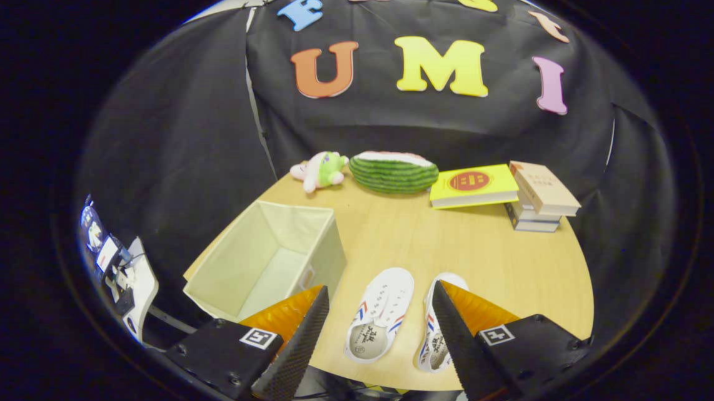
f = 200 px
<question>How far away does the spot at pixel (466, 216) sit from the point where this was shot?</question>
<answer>Around 49.6 centimeters.</answer>
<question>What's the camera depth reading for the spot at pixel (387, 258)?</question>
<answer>Around 43.3 centimeters.</answer>
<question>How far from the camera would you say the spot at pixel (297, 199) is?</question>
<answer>Around 70.5 centimeters.</answer>
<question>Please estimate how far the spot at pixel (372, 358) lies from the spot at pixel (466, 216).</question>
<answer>Around 45.3 centimeters.</answer>
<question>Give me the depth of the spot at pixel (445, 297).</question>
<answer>Around 10.9 centimeters.</answer>
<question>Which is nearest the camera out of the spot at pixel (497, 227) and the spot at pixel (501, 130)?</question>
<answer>The spot at pixel (497, 227).</answer>
